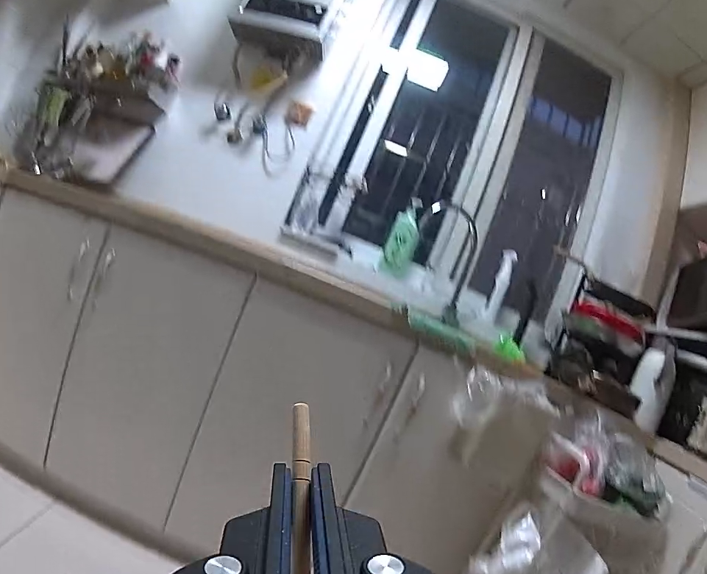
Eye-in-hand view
How far away from the viewer does pixel (360, 146) sit?
[A] 2.62 m [B] 4.13 m [C] 1.66 m [D] 6.52 m
[C] 1.66 m
In this picture, how far from the camera is pixel (412, 71)?
[A] 3.44 m [B] 6.97 m [C] 0.84 m [D] 1.70 m
[D] 1.70 m
If I'm looking through this camera, how far away is pixel (260, 502)?
[A] 2.08 m [B] 0.93 m [C] 1.39 m [D] 3.10 m
[B] 0.93 m
